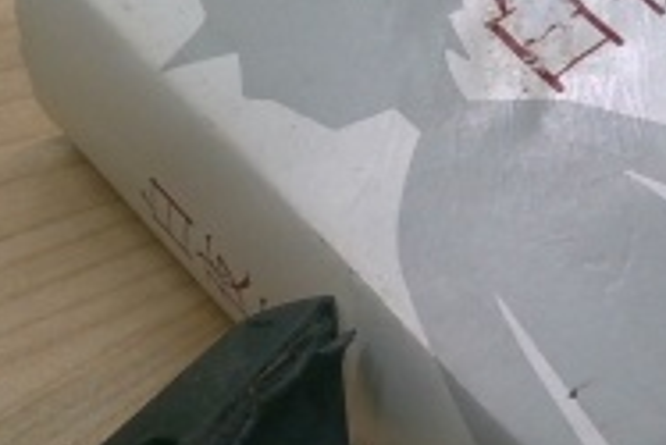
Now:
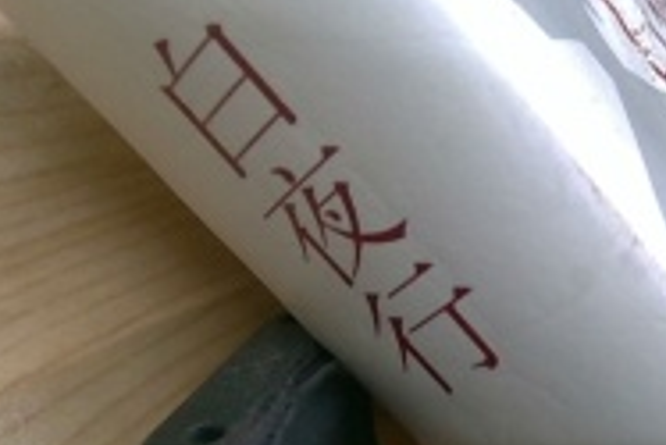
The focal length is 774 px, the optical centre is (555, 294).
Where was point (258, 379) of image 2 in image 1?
on the gripper
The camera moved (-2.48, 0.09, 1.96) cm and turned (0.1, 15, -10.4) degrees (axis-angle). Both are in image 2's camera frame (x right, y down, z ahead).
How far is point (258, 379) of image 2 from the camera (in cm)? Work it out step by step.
In image 1: it moves with the camera, so can't triangulate
Estimated depth: about 6.8 cm
